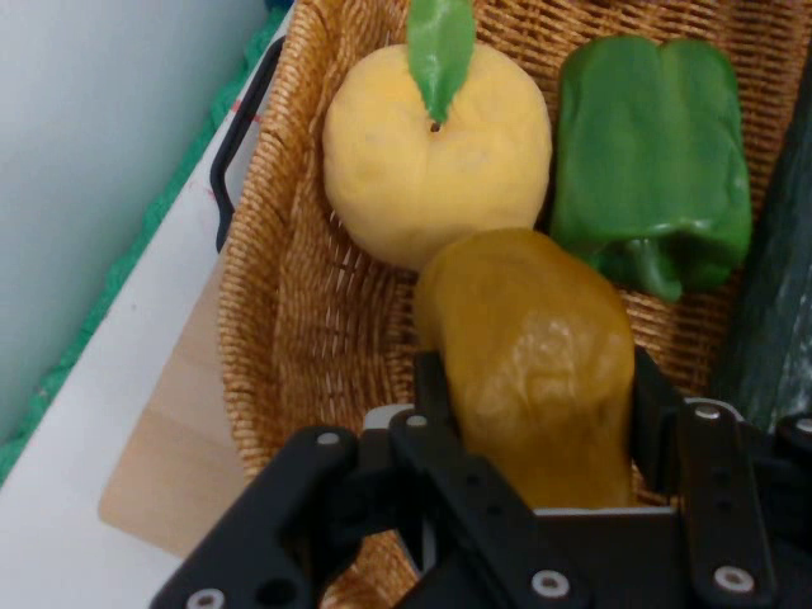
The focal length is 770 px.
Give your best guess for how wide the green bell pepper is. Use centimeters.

I'd say 6.0 cm.

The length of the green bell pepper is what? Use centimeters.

About 8.5 cm, I think.

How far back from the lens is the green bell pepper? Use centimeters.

Depth: 24.9 cm.

